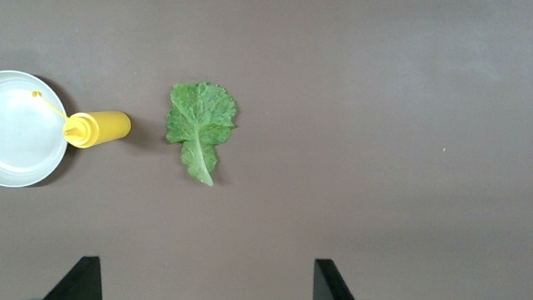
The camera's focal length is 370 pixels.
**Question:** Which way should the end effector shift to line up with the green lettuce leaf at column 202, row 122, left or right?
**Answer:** Aligning the TCP with the green lettuce leaf at column 202, row 122 requires a shift to the left.

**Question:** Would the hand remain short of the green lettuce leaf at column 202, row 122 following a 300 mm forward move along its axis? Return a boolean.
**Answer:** True

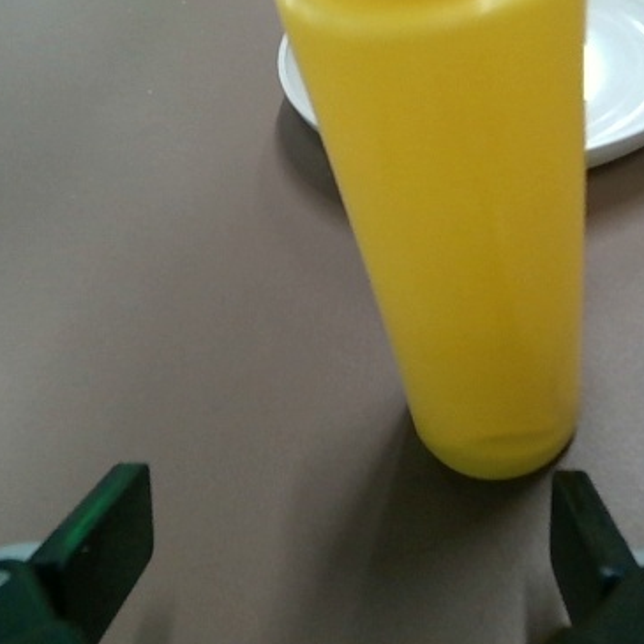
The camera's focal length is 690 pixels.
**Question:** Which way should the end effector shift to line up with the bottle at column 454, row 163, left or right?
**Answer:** Aligning the TCP with the bottle at column 454, row 163 requires a shift to the right.

